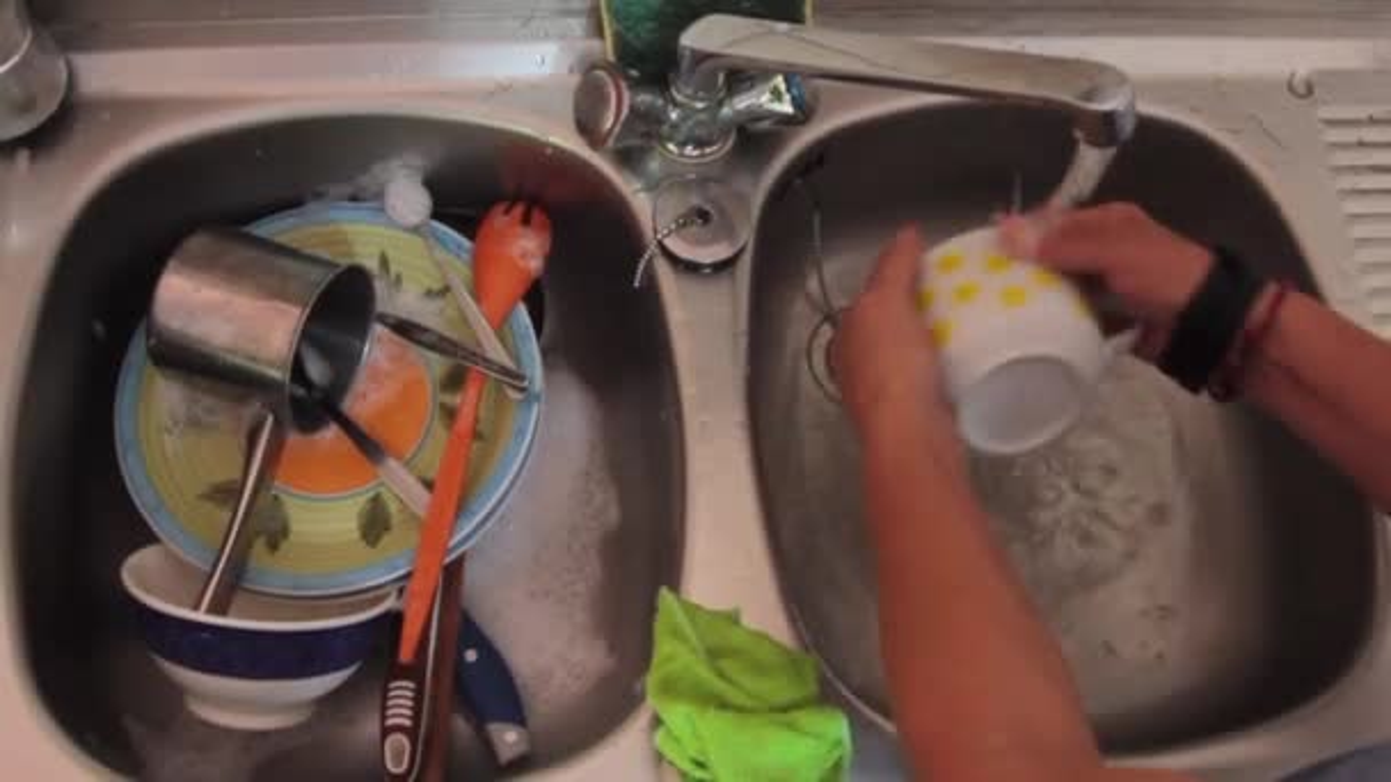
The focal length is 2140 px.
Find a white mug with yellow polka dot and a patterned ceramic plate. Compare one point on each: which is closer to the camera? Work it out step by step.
White mug with yellow polka dot: at (1010, 344), depth: about 102.5 cm
Patterned ceramic plate: at (323, 465), depth: about 119.0 cm
Compare the depths: 102.5 < 119.0
Closer: white mug with yellow polka dot
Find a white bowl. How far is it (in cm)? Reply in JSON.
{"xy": [250, 643], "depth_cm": 108.0}
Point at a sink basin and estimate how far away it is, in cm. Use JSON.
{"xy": [1097, 511], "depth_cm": 128.6}
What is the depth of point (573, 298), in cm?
129.6
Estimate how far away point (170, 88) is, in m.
1.209
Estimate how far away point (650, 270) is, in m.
1.210
